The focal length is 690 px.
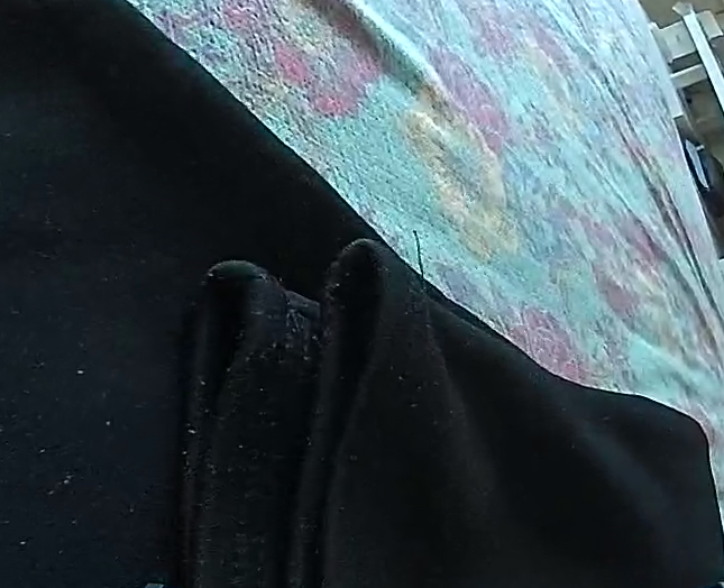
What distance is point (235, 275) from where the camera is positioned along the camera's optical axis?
136 millimetres

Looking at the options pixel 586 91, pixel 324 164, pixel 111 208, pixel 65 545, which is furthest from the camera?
pixel 586 91

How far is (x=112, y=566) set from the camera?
0.10 meters

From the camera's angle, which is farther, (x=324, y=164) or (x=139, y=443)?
(x=324, y=164)

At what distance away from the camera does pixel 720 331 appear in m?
0.64

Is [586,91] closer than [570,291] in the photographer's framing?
No

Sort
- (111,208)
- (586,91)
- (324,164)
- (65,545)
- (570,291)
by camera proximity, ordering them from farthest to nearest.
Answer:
(586,91) → (570,291) → (324,164) → (111,208) → (65,545)

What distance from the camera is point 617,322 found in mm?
376

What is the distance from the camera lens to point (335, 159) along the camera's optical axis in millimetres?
213

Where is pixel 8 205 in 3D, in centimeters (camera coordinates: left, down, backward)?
(5.8, -1.6, -10.3)

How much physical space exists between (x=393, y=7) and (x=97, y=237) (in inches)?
8.31

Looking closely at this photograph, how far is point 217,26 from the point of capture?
7.39 inches

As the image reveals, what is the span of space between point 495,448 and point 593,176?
1.038 feet

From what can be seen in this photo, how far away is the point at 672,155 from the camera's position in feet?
2.55

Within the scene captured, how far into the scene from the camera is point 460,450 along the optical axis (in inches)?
6.10

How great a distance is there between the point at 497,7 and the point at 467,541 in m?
0.36

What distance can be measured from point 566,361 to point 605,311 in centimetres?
8.1

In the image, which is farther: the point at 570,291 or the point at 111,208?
the point at 570,291

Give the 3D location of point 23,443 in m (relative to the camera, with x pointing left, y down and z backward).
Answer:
(0.053, 0.021, -0.095)

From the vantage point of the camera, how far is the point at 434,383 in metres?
0.15

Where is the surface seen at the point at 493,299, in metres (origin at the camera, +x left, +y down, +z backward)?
(-0.051, 0.002, -0.263)

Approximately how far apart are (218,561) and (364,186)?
0.14 meters

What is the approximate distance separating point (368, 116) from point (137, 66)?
121mm
